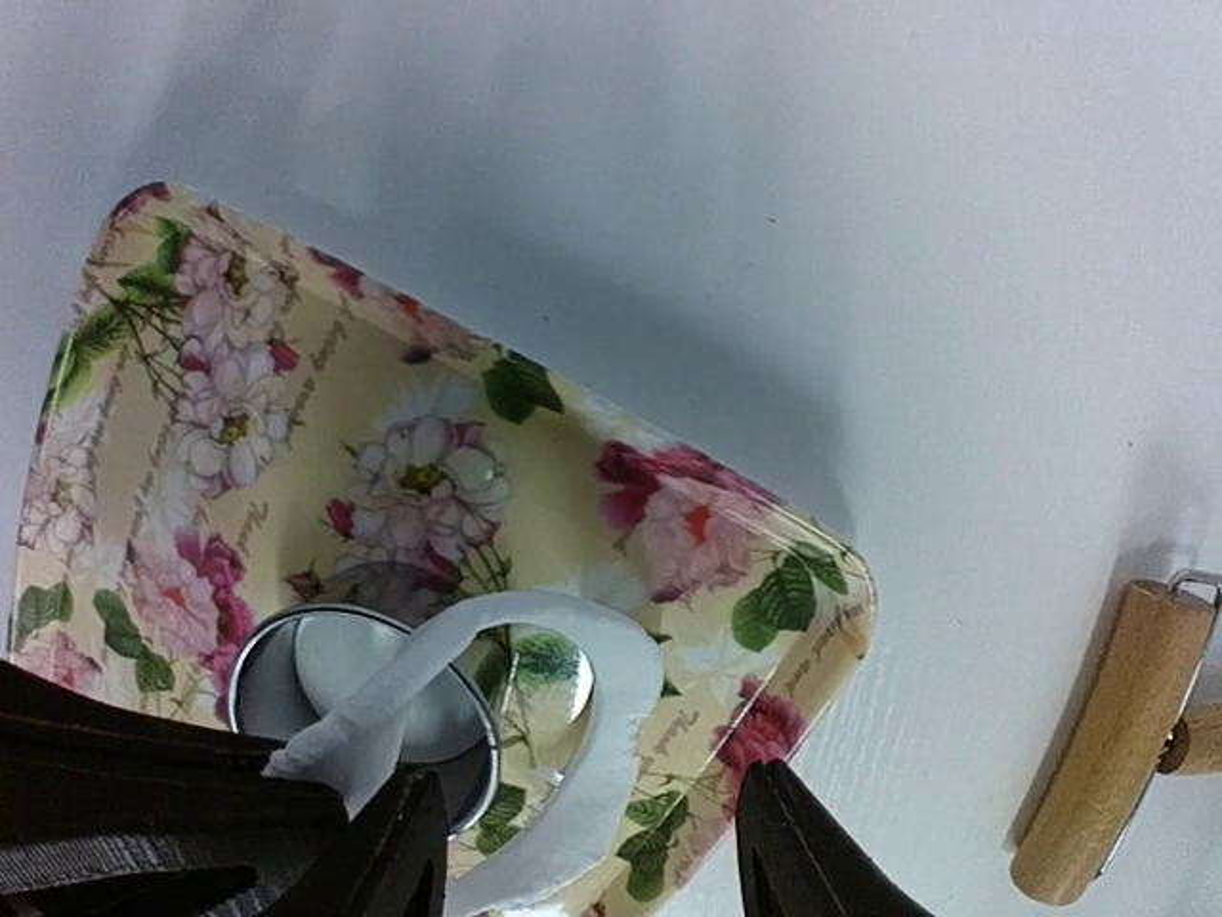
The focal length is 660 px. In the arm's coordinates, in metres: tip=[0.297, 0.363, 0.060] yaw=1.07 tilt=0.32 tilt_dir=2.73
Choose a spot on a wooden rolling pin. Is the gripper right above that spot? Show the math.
Wooden rolling pin: at (1152, 658)
Going straight down, the gripper lands at: (613, 673)
Offset right in the image ≈ 0.149 m
Offset up in the image ≈ -0.011 m (measured in the arm's xy plane; from this camera angle, the point appears above the landing spot)
Image right, in the arm's axes = (cos(yaw), sin(yaw)) = (cos(1.07), sin(1.07)) = (0.480, 0.877)
Image up, in the arm's axes = (-sin(yaw), cos(yaw)) = (-0.877, 0.480)
Move = offset right × image right + offset up × image up = 0.149 × (0.480, 0.877) + (-0.011) × (-0.877, 0.480) = (0.081, 0.125) m
Goal = tip + move = (0.297, 0.363) + (0.081, 0.125) = (0.378, 0.488) m
Length of the move = √(0.081² + 0.125²) = 0.149 m
Lined up (within 0.02 m)? 0.149 ≥ 0.02, so no
